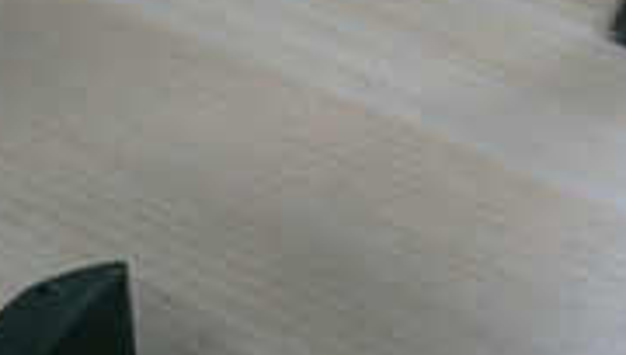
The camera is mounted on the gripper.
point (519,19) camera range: 18.0 cm
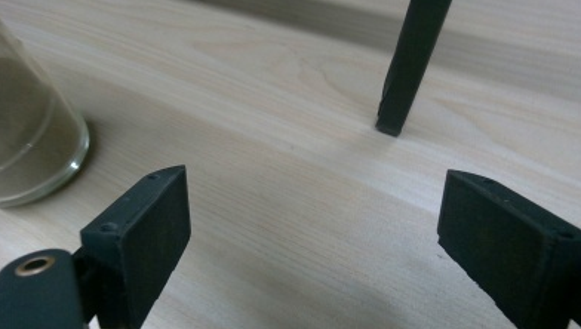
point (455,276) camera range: 15.9 cm
